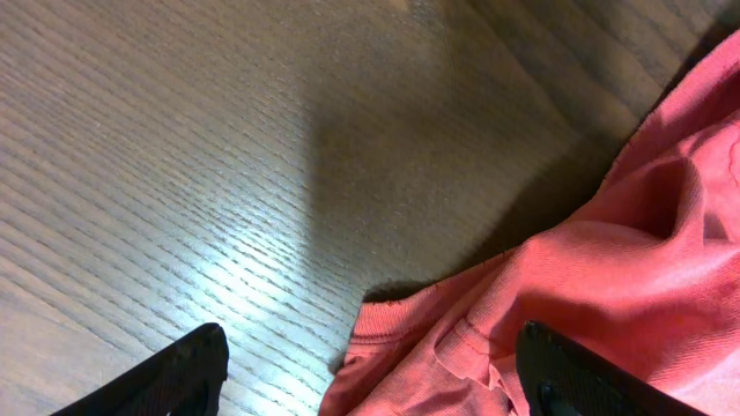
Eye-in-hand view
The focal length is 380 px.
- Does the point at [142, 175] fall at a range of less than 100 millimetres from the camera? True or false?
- false
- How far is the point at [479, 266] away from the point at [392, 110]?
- approximately 75 millimetres
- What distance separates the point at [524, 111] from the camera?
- approximately 153 millimetres
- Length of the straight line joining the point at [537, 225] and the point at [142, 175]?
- approximately 164 millimetres
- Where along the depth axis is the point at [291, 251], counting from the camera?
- approximately 157 millimetres
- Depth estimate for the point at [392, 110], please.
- approximately 150 millimetres
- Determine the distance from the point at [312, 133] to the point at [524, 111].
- approximately 86 millimetres
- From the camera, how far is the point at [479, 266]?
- approximately 160 millimetres
